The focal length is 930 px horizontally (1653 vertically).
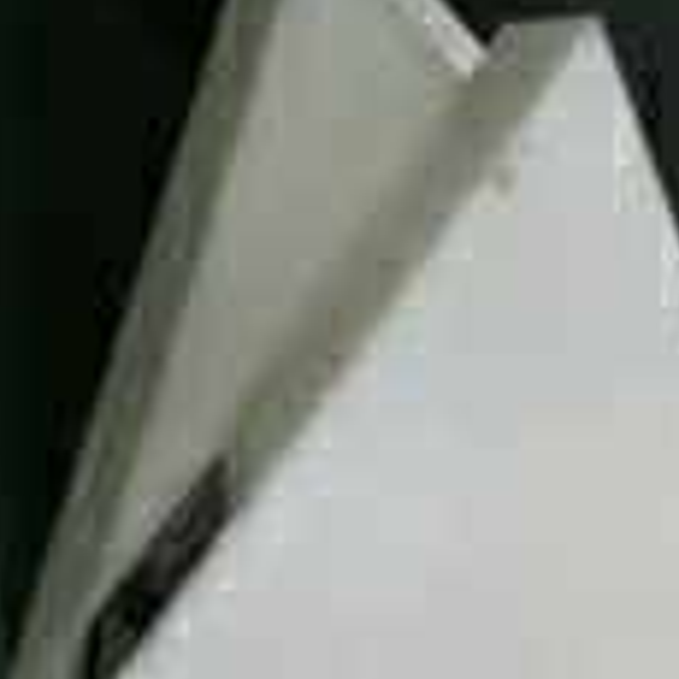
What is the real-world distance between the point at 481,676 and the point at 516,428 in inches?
0.62

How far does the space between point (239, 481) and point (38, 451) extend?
0.165 m

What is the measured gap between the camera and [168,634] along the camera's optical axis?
0.314ft

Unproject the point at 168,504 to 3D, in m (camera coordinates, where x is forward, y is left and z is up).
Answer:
(0.122, 0.022, -0.012)

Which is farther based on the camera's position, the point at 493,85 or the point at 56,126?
the point at 56,126

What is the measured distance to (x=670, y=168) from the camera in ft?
0.911

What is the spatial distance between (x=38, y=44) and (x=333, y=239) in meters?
0.147

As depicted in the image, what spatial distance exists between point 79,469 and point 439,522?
6.49 inches

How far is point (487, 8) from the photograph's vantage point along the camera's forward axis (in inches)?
10.39

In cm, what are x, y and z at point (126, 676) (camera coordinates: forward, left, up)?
(9.6, 2.1, -1.9)

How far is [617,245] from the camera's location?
9.9 cm

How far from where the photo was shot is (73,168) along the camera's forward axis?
0.819ft

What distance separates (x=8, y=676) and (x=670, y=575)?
7.84 inches

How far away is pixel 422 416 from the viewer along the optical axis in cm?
9.8

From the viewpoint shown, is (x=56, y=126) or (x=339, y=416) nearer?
(x=339, y=416)

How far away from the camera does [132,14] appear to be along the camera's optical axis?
24.9cm

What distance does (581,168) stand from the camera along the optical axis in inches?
3.85

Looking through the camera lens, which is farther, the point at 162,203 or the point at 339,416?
the point at 162,203

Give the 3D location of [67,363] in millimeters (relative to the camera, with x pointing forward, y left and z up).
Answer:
(254, 71, -3)

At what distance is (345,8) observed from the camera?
0.122 meters
